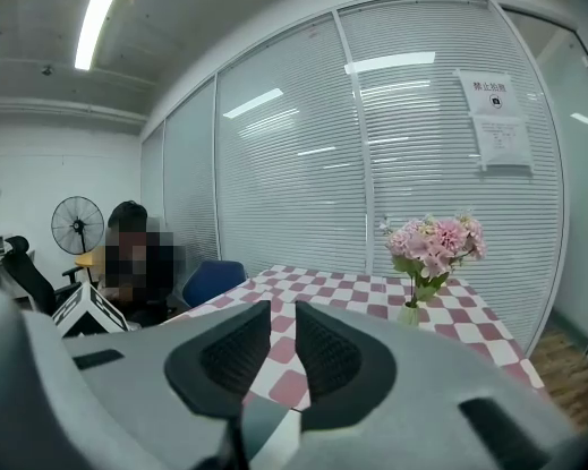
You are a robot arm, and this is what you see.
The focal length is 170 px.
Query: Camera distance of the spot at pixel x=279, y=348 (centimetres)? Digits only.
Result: 40.1
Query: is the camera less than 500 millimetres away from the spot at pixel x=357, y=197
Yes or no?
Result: no
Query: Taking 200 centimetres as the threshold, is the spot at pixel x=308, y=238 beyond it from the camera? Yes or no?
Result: no
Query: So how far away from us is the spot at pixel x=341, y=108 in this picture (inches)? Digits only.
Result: 28.5
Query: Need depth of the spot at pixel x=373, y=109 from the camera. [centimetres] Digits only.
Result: 65.7
